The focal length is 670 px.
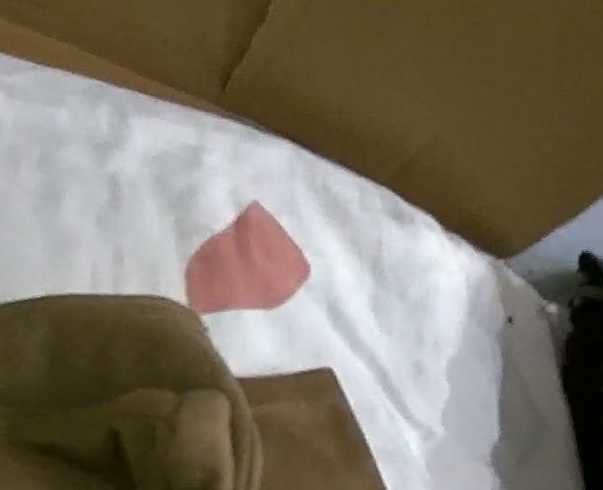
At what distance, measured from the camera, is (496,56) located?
1.141 ft

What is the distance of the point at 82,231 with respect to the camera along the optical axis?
276 millimetres

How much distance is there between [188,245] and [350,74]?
0.149m

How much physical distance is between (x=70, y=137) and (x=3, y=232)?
0.236ft

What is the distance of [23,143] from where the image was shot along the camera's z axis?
291 millimetres

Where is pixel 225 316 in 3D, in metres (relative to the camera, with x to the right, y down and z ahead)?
(-0.034, 0.032, 0.290)

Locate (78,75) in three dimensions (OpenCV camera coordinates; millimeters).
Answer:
(-118, -98, 343)

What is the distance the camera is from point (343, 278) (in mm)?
344

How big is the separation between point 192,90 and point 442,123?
0.152 m

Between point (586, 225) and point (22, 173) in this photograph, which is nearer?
point (22, 173)

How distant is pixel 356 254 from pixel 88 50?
0.205 meters

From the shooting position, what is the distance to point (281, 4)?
348 millimetres

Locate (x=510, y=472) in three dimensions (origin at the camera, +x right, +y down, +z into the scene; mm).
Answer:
(115, 116, 326)

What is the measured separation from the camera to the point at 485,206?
432 mm

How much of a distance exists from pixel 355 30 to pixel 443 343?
179 millimetres

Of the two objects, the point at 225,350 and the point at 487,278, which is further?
the point at 487,278

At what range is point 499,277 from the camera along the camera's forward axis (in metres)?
0.427

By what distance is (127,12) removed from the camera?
0.367m

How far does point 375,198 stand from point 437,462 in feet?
0.523

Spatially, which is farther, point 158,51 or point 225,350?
point 158,51

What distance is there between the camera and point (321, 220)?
361 mm
